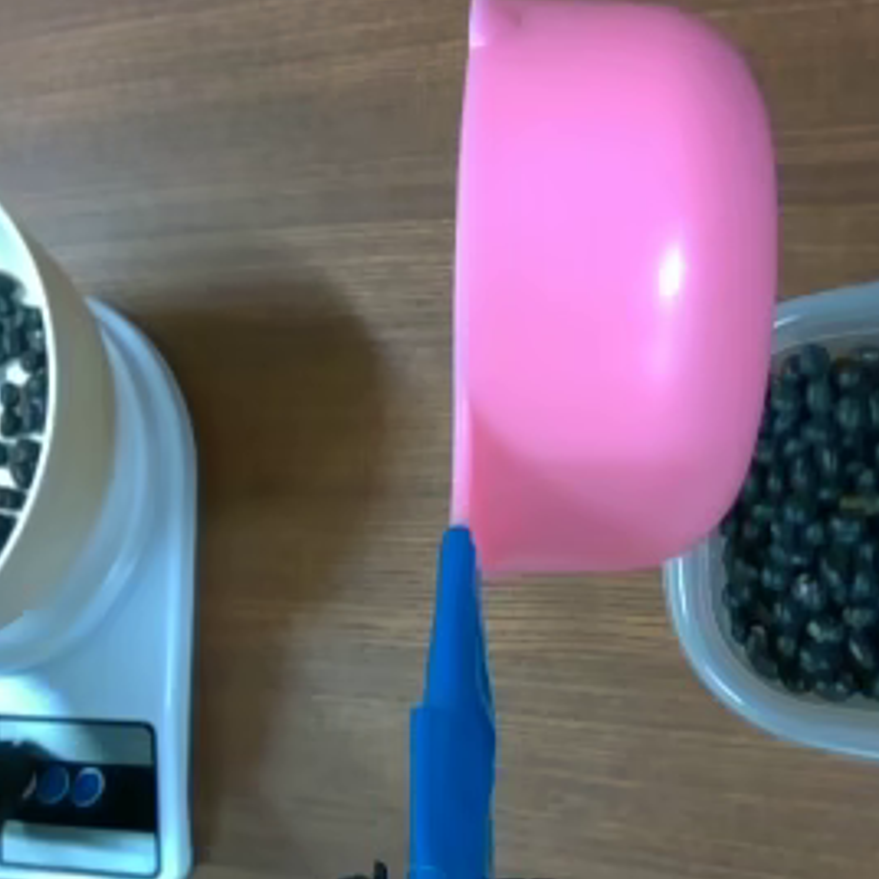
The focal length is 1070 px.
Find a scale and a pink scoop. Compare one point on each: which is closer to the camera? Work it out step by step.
Scale: at (70, 680), depth ≈ 37.5 cm
Pink scoop: at (618, 155), depth ≈ 10.7 cm
Depths: 10.7 < 37.5
Answer: pink scoop
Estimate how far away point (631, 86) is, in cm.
10.9
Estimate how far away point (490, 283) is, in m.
0.11
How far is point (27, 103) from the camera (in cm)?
43.3
